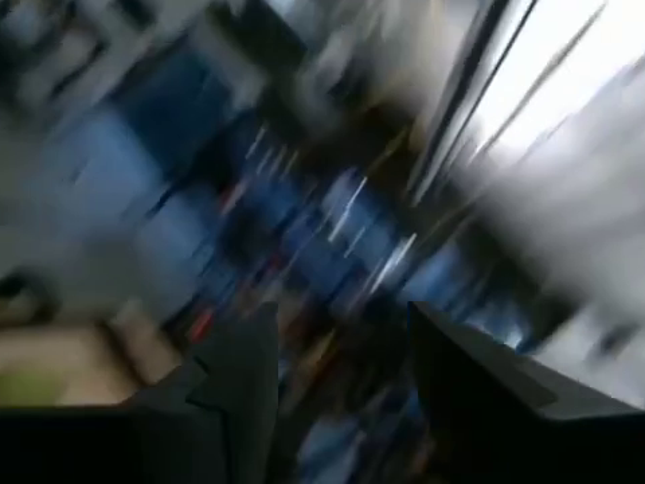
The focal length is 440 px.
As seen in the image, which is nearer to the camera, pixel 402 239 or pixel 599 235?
pixel 599 235

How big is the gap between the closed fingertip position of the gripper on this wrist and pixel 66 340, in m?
0.651

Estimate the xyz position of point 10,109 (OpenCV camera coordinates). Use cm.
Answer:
(-216.1, -91.7, 289.6)

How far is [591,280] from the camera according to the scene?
128.68 inches

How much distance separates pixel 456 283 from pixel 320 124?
1.673 meters

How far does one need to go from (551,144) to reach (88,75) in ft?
10.619

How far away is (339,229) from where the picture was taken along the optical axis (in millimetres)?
3520

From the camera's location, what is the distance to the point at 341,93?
355.0 cm

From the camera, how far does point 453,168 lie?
3252 millimetres

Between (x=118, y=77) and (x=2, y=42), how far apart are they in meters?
0.764

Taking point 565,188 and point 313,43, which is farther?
point 313,43

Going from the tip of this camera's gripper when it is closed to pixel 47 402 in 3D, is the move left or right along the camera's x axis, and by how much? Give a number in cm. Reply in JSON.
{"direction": "left", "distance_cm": 29.9}

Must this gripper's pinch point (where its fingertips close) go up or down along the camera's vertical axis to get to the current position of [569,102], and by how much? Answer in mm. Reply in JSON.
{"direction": "up", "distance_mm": 784}

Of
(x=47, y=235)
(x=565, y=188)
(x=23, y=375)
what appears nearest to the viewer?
(x=23, y=375)

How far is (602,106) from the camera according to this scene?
2357 mm

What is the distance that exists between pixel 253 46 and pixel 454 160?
185.4 cm

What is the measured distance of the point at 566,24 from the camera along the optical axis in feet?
6.936

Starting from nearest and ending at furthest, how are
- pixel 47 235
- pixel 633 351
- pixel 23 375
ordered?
pixel 23 375 < pixel 47 235 < pixel 633 351

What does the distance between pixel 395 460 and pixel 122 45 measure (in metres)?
3.443

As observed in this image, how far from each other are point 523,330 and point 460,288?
57.6 cm

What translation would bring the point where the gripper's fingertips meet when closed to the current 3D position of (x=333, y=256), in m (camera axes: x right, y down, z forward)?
(0.083, 0.093, 3.373)

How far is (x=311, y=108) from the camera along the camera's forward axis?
11.644 feet

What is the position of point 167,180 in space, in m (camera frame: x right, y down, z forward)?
(-1.269, -0.500, 3.504)

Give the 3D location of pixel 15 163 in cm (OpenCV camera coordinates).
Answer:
(-187.6, -48.1, 256.0)

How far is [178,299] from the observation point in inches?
101.96

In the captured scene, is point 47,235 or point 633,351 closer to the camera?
point 47,235

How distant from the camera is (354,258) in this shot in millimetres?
3481
